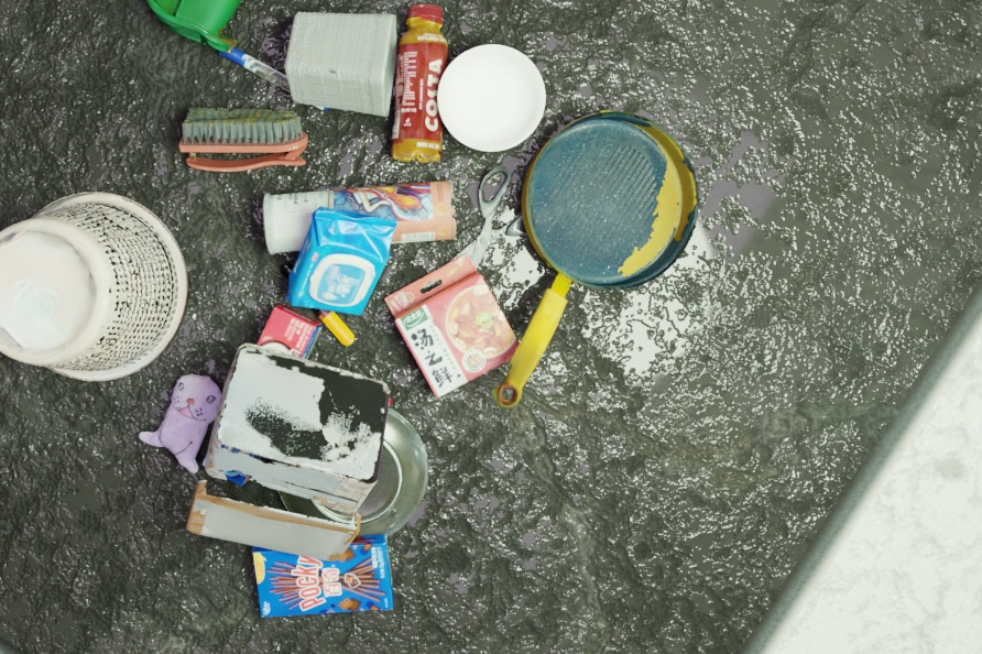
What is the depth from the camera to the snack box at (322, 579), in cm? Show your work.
Opposite edges: (256, 586), (391, 572)
True size across the line of sight ≈ 15.8 cm
Apparent size = √((391 - 256)² + (586 - 572)²) = 136 px
Focal length ≈ 1010 px
Depth = focal length · true size / apparent size = 1010 · 15.8 / 136 = 117.3 cm
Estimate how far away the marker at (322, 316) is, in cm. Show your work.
Opposite edges: (282, 267), (352, 343)
True size across the line of sight ≈ 12.3 cm
Apparent size = √((352 - 282)² + (343 - 267)²) = 103 px
Depth = focal length · true size / apparent size = 1010 · 12.3 / 103 = 120.6 cm
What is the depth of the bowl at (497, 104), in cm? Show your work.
Opposite edges: (436, 98), (546, 98)
True size across the line of sight ≈ 12.4 cm
Apparent size = 546 - 436 = 110 px
Depth = focal length · true size / apparent size = 1010 · 12.4 / 110 = 113.9 cm
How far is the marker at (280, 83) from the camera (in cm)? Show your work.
Opposite edges: (224, 51), (328, 110)
True size across the line of sight ≈ 14.0 cm
Apparent size = √((328 - 224)² + (110 - 51)²) = 120 px
Depth = focal length · true size / apparent size = 1010 · 14.0 / 120 = 117.8 cm
